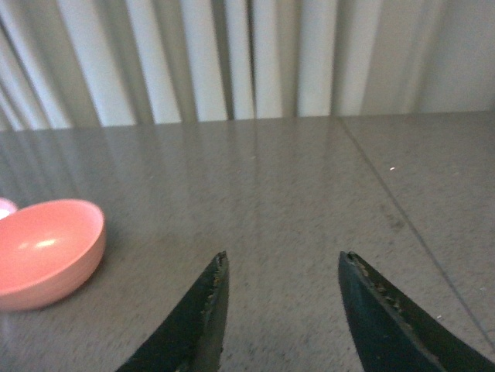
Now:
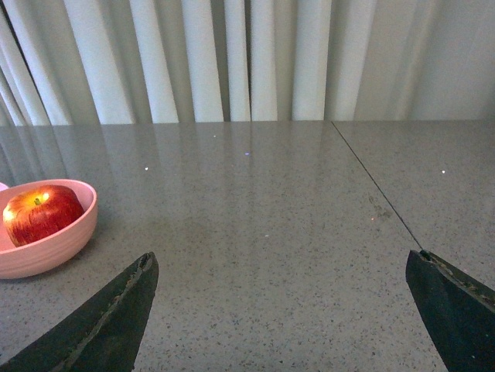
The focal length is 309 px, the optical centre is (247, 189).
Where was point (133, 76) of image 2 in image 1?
[133, 76]
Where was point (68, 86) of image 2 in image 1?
[67, 89]
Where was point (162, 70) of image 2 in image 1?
[163, 70]
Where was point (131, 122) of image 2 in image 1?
[134, 123]
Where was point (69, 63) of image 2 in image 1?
[67, 65]
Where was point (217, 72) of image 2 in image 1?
[220, 70]
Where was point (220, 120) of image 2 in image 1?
[224, 119]
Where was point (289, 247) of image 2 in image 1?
[301, 265]
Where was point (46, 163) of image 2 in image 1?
[50, 173]
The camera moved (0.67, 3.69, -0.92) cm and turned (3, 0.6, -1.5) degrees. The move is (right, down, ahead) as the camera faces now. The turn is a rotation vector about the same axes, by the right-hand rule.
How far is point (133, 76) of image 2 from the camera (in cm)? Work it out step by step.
Same point in image 1: (133, 76)
Lens distortion: small
Corrected for the turn = (133, 76) rotated by (-3, -0.6, 1.5) degrees = (134, 91)
Parallax in y = 91 - 76 = 15 px
Pixels from centre = 91 - 189 = -98 px
Depth = (focal length * move down - pixels from centre * move ahead) / parallax = (309 * 3.69 - (-98) * (-0.92)) / 15 = (1140.21 - 90.16) / 15 = 1050.05 / 15 = 70.0 cm
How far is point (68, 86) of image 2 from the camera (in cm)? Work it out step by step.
Same point in image 1: (67, 89)
Lens distortion: small
Corrected for the turn = (67, 89) rotated by (-3, -0.6, 1.5) degrees = (68, 101)
Parallax in y = 101 - 86 = 15 px
Pixels from centre = 101 - 189 = -88 px
Depth = (focal length * move down - pixels from centre * move ahead) / parallax = (309 * 3.69 - (-88) * (-0.92)) / 15 = (1140.21 - 80.96) / 15 = 1059.25 / 15 = 70.6 cm
